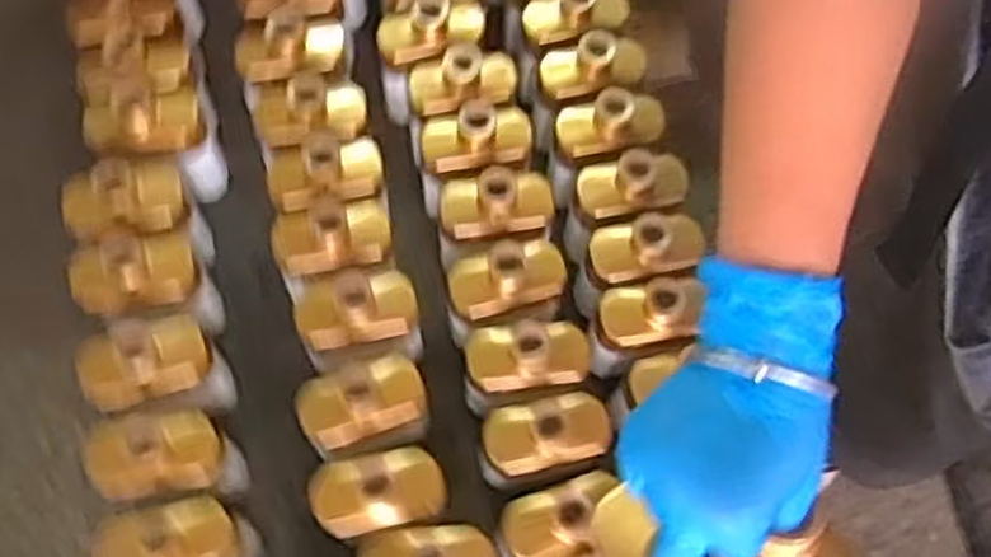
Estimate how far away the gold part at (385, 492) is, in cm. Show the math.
Edges: (310, 508), (444, 476)
Physical span ≈ 11.9 cm
Apparent span = sqrt((444 - 310)^2 + (508 - 476)^2) = 138 px
Focal length ≈ 970 px
Depth = focal length * physical span / apparent span = 970 * 11.9 / 138 = 83.6 cm
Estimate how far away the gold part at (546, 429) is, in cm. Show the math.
Edges: (483, 448), (610, 419)
Physical span ≈ 11.7 cm
Apparent span = sqrt((610 - 483)^2 + (448 - 419)^2) = 130 px
Depth = focal length * physical span / apparent span = 970 * 11.7 / 130 = 87.3 cm
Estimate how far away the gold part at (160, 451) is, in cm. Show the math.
Edges: (82, 463), (223, 443)
Physical span ≈ 12.4 cm
Apparent span = sqrt((223 - 82)^2 + (463 - 443)^2) = 142 px
Depth = focal length * physical span / apparent span = 970 * 12.4 / 142 = 84.7 cm
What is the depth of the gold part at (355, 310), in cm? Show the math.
Edges: (293, 318), (416, 296)
Physical span ≈ 11.6 cm
Apparent span = sqrt((416 - 293)^2 + (318 - 296)^2) = 125 px
Depth = focal length * physical span / apparent span = 970 * 11.6 / 125 = 90.0 cm
